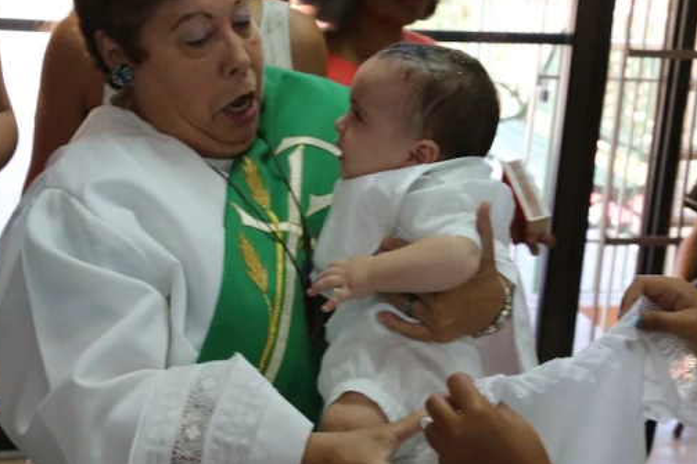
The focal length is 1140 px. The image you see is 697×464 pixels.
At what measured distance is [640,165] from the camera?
358 cm

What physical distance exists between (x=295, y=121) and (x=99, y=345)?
17.3 inches

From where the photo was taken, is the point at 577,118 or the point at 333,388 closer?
the point at 333,388

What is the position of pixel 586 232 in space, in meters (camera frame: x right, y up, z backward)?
(0.74, 0.00, -3.53)

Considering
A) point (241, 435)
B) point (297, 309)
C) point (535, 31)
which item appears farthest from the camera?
point (535, 31)

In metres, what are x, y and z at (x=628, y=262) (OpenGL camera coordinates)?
(0.91, -0.10, -3.69)

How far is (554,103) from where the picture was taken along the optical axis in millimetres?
3454

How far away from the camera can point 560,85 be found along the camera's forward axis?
11.2ft

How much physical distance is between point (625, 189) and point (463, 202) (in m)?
2.36

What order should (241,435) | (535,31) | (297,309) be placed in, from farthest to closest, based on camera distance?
1. (535,31)
2. (297,309)
3. (241,435)

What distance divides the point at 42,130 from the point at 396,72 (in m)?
0.70

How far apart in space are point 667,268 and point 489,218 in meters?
2.47

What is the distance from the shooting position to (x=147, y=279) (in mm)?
1196

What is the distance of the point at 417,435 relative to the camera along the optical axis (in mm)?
1198

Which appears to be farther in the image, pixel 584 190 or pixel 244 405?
pixel 584 190

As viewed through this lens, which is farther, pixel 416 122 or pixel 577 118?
pixel 577 118

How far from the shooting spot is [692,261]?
3.23 meters

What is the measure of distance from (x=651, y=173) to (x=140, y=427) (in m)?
2.76

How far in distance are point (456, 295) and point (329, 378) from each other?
0.60ft

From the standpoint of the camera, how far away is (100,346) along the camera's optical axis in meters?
1.13

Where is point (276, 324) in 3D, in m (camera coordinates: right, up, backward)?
(-0.08, -0.10, -1.28)

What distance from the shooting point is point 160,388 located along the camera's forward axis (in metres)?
1.12

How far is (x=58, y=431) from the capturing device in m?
1.13
